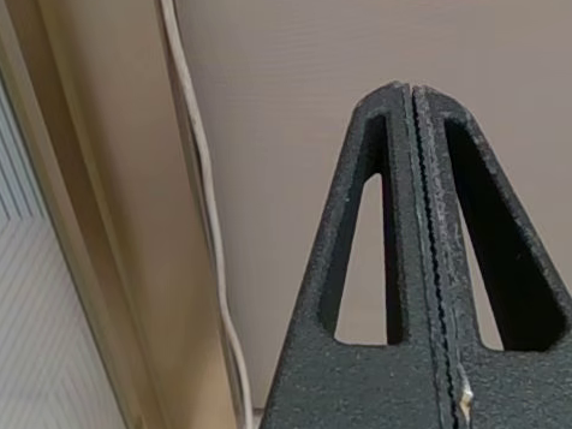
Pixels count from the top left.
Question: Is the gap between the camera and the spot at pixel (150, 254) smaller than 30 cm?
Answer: No

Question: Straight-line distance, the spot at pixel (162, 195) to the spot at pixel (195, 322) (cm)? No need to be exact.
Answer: About 17 cm

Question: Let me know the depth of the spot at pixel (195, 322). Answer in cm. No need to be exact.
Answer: About 76 cm

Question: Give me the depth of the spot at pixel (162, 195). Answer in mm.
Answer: About 636 mm

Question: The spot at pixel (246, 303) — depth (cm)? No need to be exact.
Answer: About 80 cm

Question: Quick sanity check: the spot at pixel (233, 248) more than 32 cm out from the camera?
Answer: Yes

